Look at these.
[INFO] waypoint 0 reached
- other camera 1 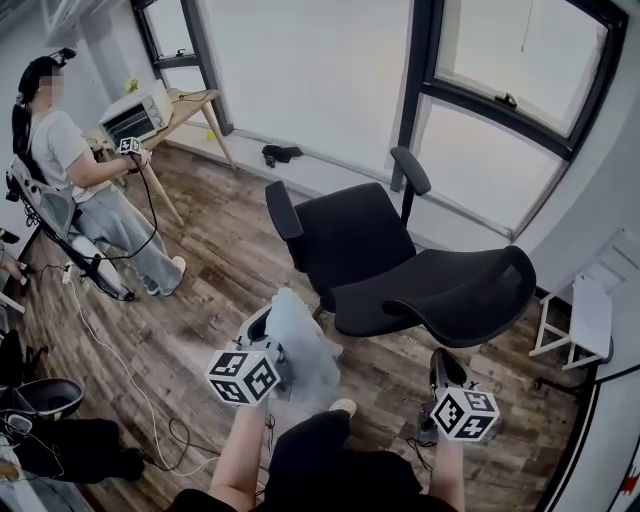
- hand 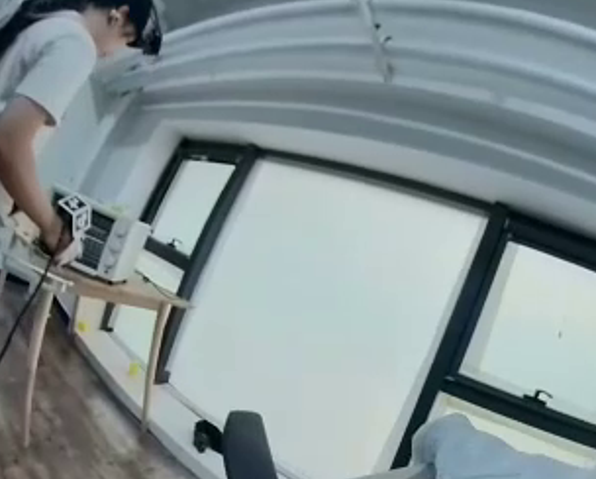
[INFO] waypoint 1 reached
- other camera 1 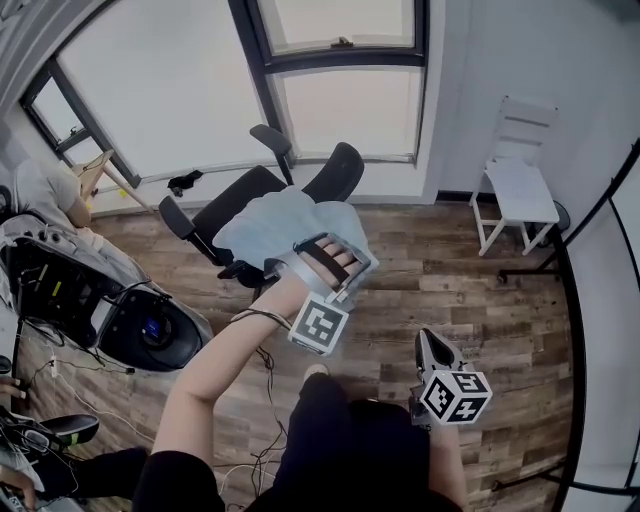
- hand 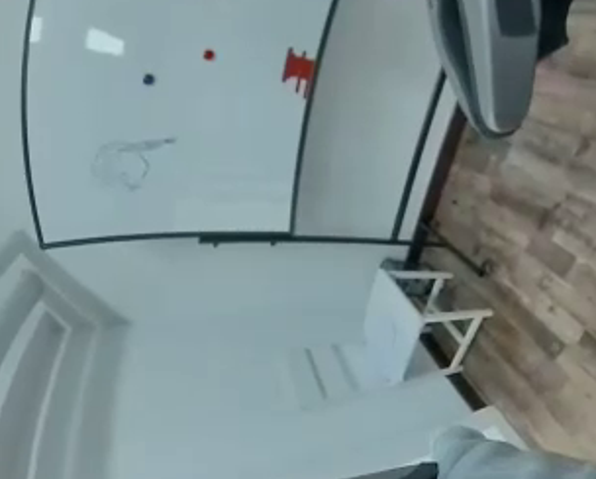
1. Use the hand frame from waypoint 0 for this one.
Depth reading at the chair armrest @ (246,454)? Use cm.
43.8
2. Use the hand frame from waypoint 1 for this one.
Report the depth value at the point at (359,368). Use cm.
125.8
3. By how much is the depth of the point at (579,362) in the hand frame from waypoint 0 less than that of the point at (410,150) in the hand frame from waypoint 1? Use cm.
56.3
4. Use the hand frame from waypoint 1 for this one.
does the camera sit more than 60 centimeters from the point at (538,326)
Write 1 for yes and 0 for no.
1
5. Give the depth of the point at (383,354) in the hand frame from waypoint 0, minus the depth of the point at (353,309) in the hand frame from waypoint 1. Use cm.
-42.0
